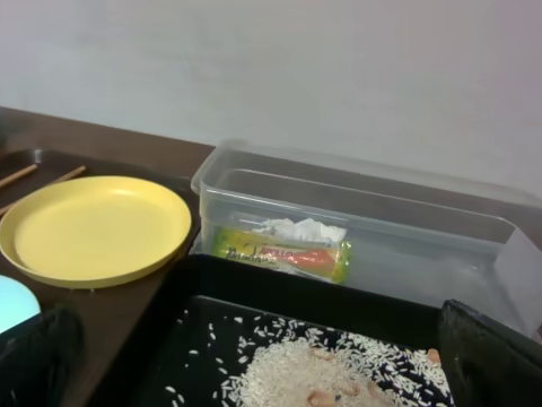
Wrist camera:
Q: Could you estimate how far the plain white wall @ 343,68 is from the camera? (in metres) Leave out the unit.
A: 0.540
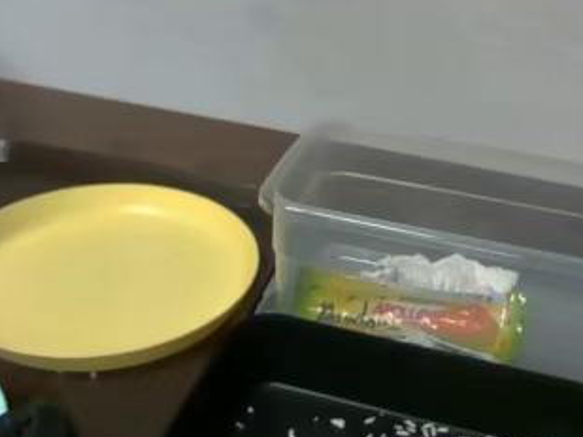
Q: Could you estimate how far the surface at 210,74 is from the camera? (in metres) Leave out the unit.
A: 0.642
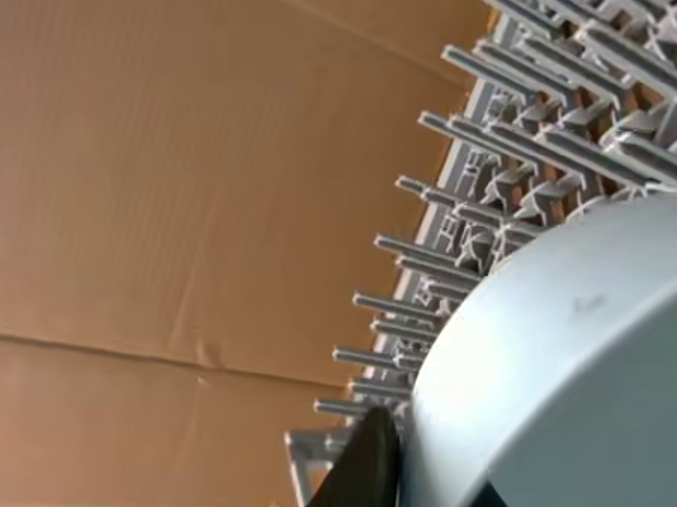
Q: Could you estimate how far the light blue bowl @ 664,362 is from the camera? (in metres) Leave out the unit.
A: 0.114
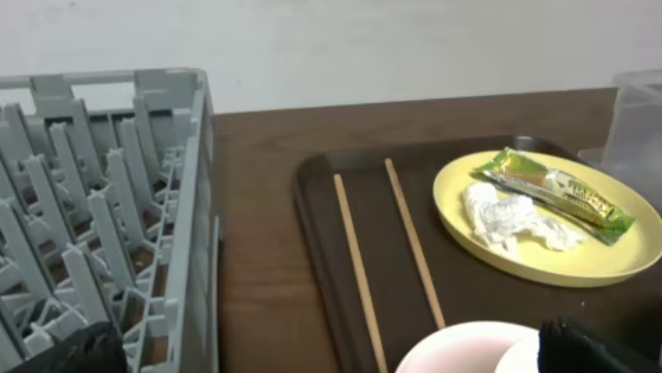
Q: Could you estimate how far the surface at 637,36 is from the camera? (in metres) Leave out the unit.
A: 0.657
